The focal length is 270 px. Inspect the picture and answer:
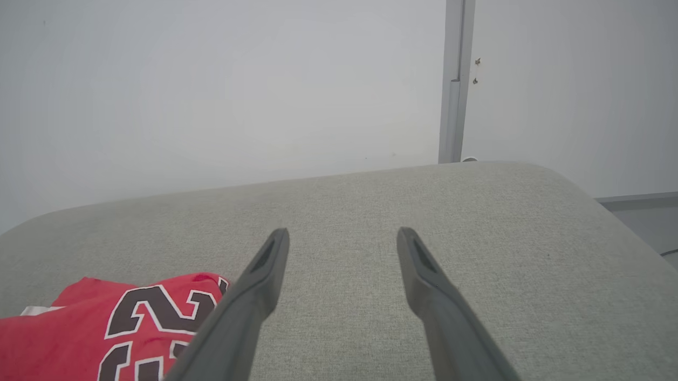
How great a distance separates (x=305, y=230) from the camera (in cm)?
33.4

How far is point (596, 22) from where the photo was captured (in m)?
0.543

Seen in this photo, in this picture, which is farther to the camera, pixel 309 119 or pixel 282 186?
pixel 309 119

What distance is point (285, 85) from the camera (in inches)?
22.48

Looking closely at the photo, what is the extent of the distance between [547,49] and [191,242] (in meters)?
0.796

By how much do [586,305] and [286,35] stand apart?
0.591 m

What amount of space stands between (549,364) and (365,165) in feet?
1.730

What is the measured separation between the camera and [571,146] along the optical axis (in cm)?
68.8

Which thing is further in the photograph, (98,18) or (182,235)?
(98,18)

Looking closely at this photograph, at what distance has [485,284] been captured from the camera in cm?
24.1

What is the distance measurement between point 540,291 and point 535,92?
23.11 inches

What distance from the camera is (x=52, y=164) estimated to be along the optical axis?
2.180 feet

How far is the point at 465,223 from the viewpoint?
0.310 m

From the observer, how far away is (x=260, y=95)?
58.2 centimetres

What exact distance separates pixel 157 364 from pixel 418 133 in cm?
60.2

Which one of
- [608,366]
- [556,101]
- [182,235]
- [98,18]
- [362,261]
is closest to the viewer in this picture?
[608,366]

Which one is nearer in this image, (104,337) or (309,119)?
(104,337)

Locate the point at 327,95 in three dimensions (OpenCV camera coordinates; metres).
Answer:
(-0.026, -0.210, 0.581)

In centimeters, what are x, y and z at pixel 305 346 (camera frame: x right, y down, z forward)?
(-2.8, 12.9, 21.7)

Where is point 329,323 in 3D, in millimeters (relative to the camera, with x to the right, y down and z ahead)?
(-8, 116, 229)

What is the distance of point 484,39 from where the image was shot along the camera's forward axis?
1.849 ft

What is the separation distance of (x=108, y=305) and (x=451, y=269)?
0.309m

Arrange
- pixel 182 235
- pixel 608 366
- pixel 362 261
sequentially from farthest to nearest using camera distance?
1. pixel 182 235
2. pixel 362 261
3. pixel 608 366
